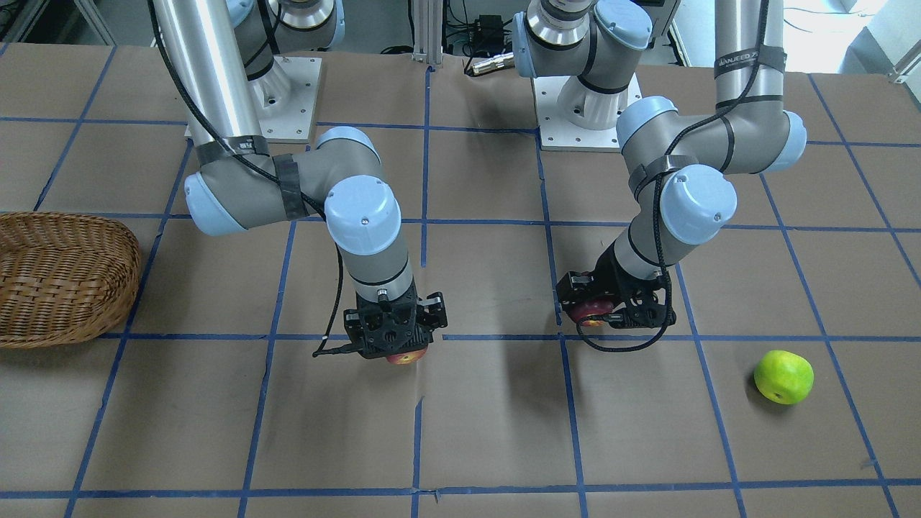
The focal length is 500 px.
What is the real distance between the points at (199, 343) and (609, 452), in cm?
68.3
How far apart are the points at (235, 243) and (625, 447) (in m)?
0.760
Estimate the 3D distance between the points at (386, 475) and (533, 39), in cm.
77.7
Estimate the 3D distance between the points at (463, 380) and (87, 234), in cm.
70.2
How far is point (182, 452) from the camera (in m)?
0.746
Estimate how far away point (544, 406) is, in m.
0.803
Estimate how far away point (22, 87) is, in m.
1.095
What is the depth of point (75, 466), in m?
0.727
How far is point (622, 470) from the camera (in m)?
0.763
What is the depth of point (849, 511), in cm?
74.9
